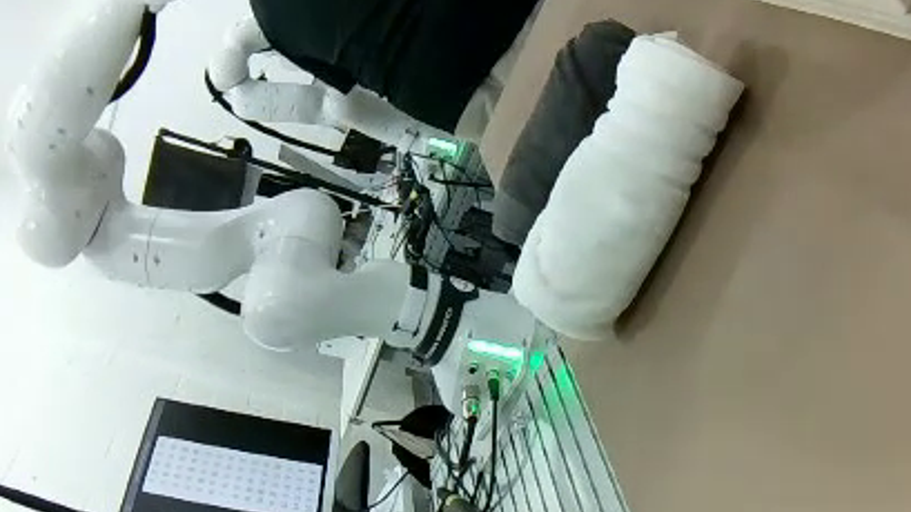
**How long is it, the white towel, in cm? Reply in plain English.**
It comes to about 21.0cm.

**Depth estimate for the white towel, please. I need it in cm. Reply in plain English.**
It's roughly 50.5cm from the lens.

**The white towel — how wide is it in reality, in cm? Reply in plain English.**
Somewhere near 8.6cm.

